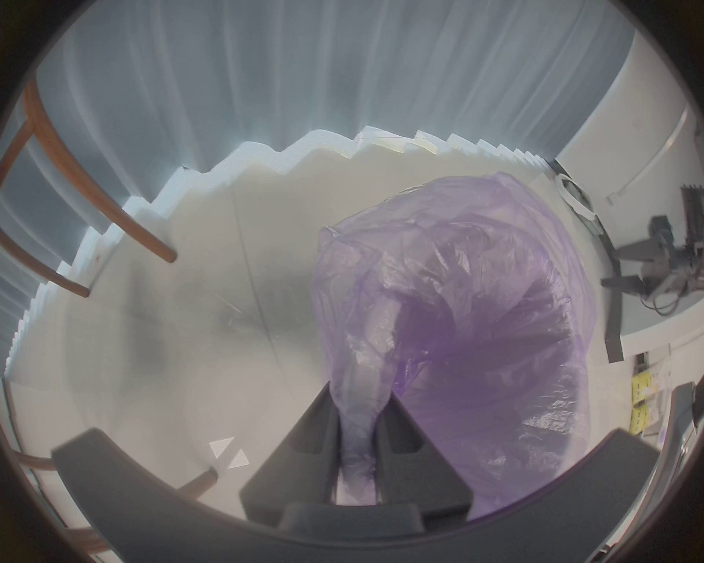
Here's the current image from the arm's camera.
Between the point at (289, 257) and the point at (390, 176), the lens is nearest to the point at (289, 257).
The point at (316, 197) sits 42 cm from the camera.
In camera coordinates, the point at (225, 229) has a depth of 36 cm.
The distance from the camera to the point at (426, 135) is 60 cm.
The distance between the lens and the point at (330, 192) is 43 cm.
